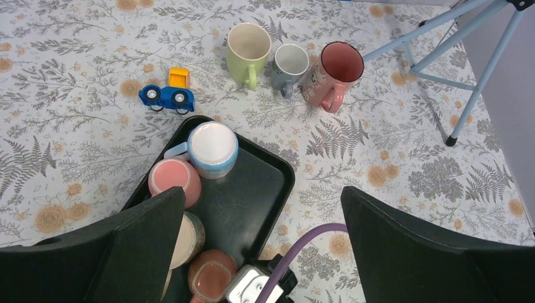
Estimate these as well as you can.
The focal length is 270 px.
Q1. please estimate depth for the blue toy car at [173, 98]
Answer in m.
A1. 0.481 m

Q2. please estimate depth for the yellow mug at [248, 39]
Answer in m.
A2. 0.524 m

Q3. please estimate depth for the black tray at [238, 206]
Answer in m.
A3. 0.508 m

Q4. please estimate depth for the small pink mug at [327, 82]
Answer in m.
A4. 0.503 m

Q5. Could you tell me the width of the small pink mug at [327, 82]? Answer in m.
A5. 0.078 m

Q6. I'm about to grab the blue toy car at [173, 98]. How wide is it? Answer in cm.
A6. 4.2 cm

